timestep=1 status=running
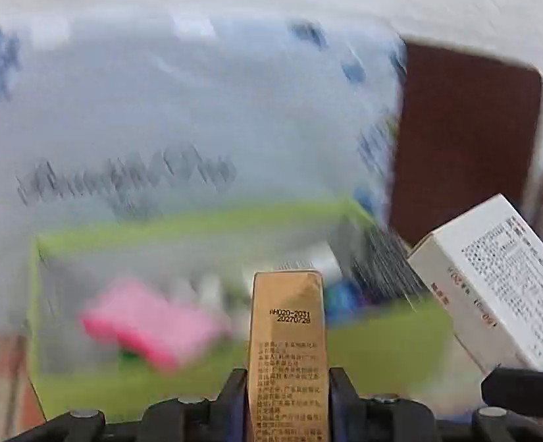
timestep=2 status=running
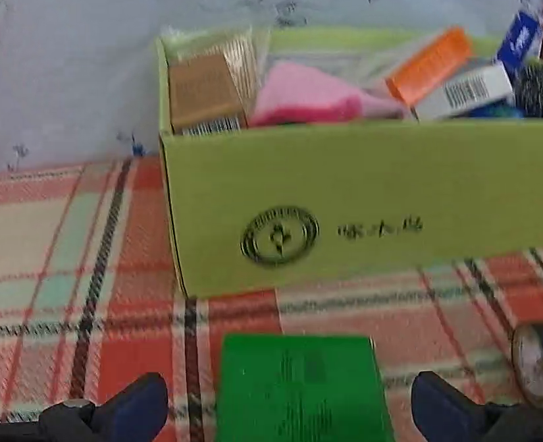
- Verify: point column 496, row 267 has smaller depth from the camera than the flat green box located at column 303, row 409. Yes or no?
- no
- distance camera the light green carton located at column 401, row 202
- 225 millimeters
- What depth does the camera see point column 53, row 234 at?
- 275 millimeters
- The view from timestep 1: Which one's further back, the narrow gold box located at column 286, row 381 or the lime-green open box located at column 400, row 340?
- the lime-green open box
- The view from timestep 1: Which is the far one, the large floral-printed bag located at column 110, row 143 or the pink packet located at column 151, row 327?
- the large floral-printed bag
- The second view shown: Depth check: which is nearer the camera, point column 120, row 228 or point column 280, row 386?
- point column 280, row 386
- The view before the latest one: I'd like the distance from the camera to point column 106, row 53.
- 331 millimeters
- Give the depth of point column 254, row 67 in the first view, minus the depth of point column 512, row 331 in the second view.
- 153 millimeters
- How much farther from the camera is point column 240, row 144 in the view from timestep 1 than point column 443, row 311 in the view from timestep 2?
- 163 millimeters
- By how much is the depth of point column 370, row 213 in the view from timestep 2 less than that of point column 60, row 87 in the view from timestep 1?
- 103 millimeters
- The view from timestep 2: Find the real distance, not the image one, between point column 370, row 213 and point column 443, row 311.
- 63 millimeters
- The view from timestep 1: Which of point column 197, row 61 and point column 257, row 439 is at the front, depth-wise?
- point column 257, row 439
